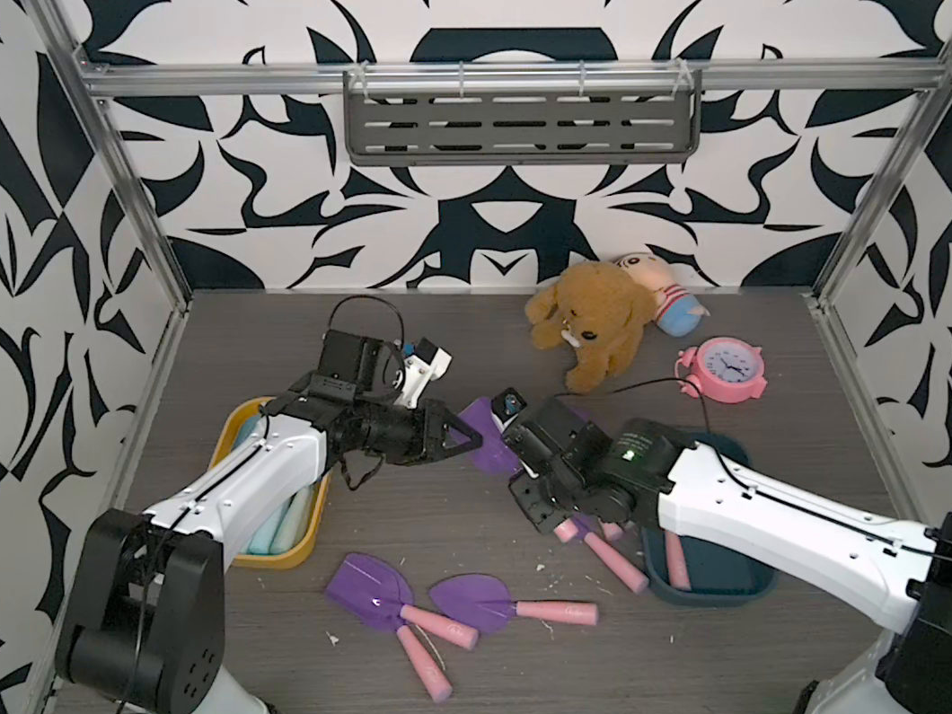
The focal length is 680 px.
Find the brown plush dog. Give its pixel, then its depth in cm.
(598, 312), 97.0 cm
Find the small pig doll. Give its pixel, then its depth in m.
(680, 312), 1.119 m
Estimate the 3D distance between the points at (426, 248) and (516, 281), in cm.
18.0
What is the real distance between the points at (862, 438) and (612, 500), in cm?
70.1
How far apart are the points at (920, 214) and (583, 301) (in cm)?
55.2
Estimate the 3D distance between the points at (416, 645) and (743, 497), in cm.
49.0
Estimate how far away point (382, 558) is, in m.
0.918
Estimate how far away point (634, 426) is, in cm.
58.0
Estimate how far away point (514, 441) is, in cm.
61.8
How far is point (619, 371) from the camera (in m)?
1.099
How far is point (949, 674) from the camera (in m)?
0.427
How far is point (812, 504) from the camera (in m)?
0.494
